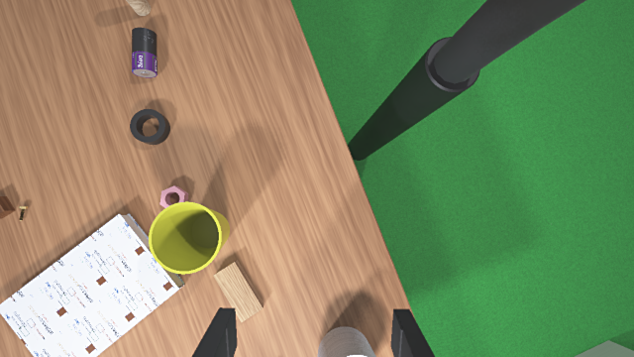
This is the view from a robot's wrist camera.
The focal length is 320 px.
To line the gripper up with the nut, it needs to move 21 cm left.
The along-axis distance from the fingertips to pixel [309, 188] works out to 33 cm.
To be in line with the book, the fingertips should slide 30 cm left.
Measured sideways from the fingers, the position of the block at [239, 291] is 11 cm left.
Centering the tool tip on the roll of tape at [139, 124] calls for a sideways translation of 26 cm left.
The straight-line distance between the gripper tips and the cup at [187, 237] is 34 cm.
